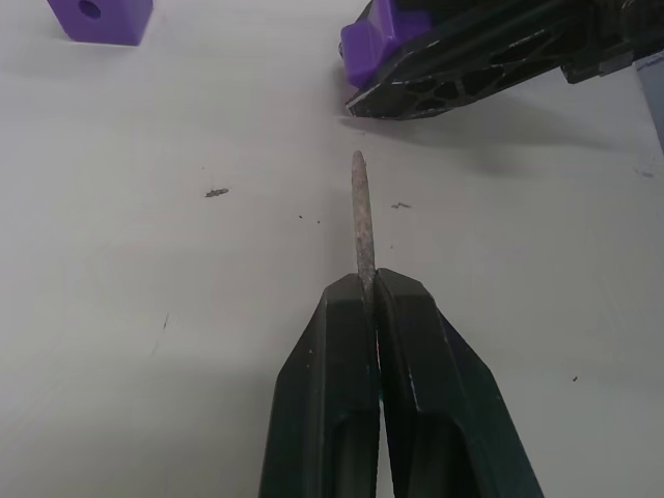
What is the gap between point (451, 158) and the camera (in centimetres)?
14.6

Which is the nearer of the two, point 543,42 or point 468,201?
point 543,42

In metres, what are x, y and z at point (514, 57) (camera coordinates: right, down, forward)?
(0.053, -0.055, 0.117)

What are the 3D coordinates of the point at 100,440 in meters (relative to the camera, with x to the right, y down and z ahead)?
(-0.057, 0.047, 0.099)

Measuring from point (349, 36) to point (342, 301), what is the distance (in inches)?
4.13

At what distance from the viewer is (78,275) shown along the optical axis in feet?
0.389

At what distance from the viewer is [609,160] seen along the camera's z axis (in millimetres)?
152

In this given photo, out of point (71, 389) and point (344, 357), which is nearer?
point (344, 357)

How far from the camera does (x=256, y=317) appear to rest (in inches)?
4.53

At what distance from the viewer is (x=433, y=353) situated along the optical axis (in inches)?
2.58

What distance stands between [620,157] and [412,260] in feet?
0.317

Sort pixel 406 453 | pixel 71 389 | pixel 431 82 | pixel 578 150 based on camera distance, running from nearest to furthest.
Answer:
pixel 406 453 < pixel 71 389 < pixel 431 82 < pixel 578 150

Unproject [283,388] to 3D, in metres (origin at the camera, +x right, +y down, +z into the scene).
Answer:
(-0.008, 0.022, 0.065)

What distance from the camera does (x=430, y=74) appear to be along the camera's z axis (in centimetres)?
12.2

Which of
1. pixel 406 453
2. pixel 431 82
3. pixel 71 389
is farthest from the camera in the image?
pixel 431 82

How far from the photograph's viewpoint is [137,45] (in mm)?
164

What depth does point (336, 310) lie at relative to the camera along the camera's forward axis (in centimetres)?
7.6

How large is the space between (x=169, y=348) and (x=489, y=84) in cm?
12.4

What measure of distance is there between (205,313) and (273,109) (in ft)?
0.263

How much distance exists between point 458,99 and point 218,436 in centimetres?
12.3

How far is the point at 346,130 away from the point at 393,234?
0.045m

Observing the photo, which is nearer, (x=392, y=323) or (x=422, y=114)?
(x=392, y=323)

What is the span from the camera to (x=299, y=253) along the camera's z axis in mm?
125
